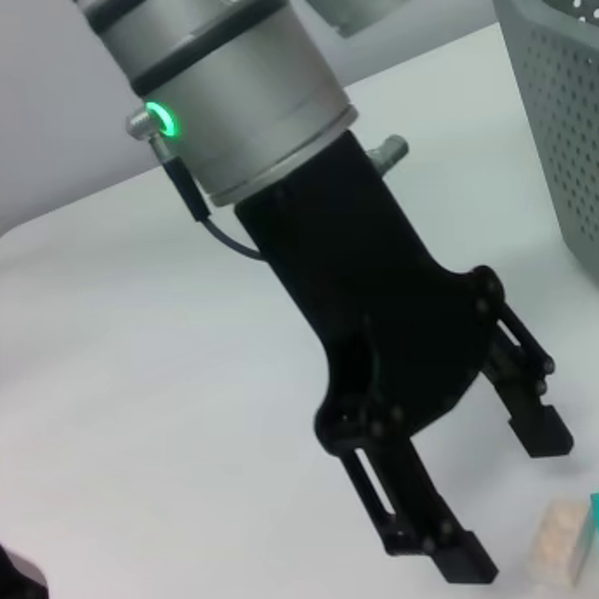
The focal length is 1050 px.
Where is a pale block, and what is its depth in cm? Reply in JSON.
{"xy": [558, 540], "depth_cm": 39.1}
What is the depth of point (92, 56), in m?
0.854
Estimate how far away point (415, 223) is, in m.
0.646
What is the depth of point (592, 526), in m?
0.398
